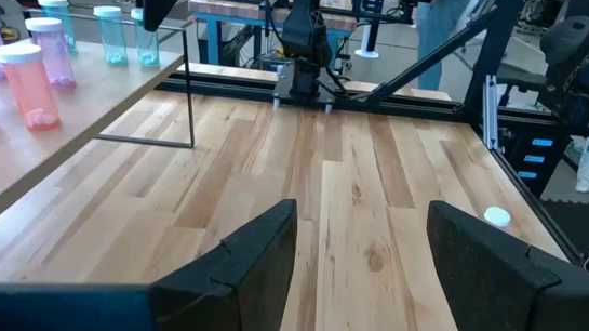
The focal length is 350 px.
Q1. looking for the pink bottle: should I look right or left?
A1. Left.

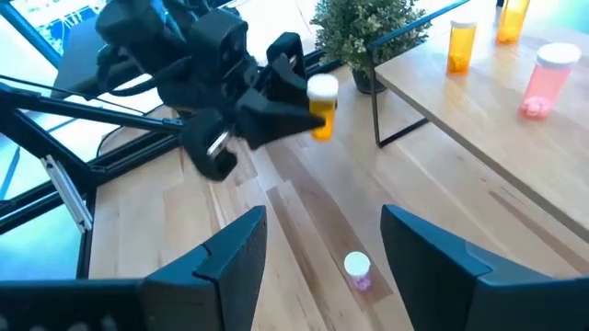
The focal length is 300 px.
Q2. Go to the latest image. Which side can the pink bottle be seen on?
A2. Right.

